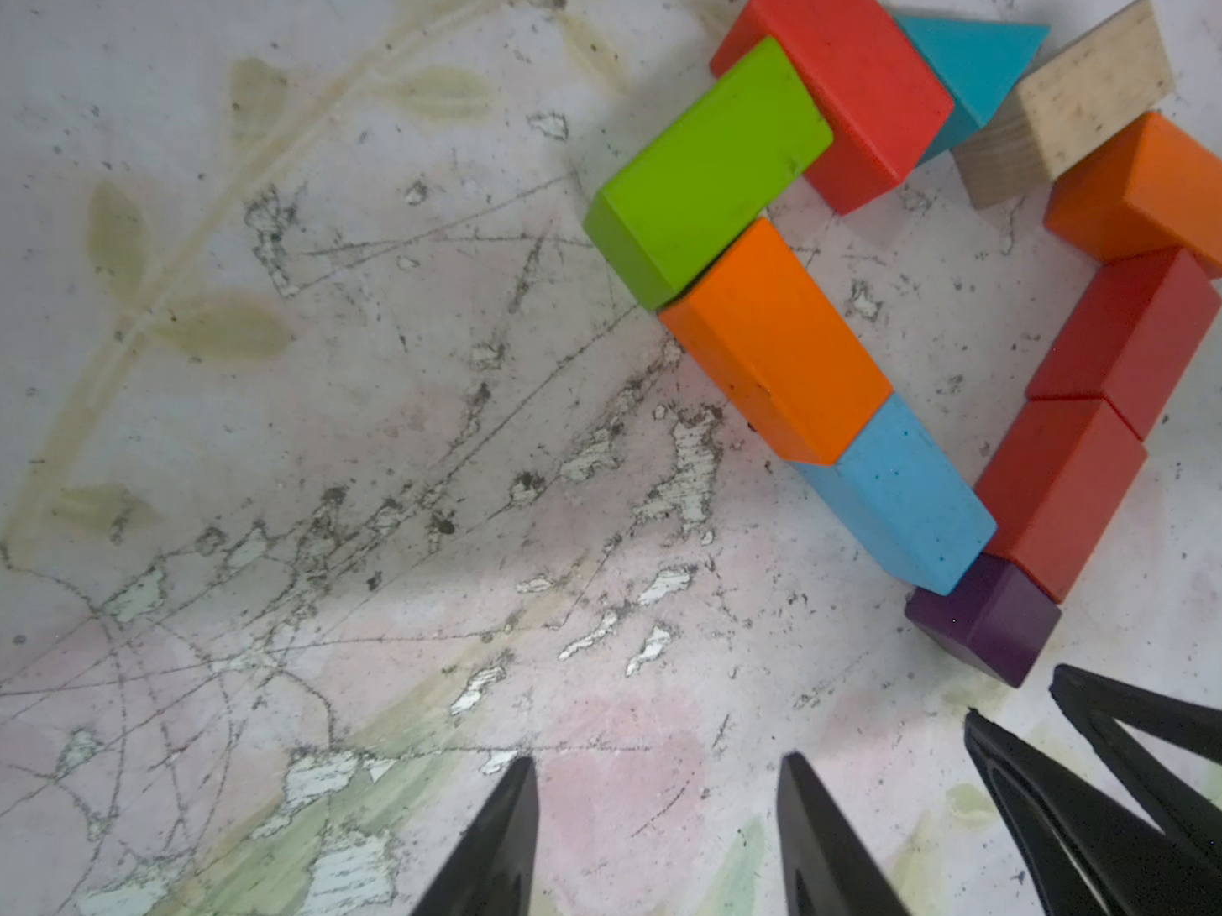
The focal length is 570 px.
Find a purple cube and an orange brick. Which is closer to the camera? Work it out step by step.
Purple cube: pixel (992, 620), depth ≈ 17.7 cm
Orange brick: pixel (757, 323), depth ≈ 14.7 cm
Depths: 14.7 < 17.7
Answer: orange brick
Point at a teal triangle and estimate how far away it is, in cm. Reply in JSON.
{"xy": [981, 54], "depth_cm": 15.9}
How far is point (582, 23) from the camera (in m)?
0.16
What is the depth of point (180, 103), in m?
0.13
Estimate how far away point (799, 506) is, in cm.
18.9
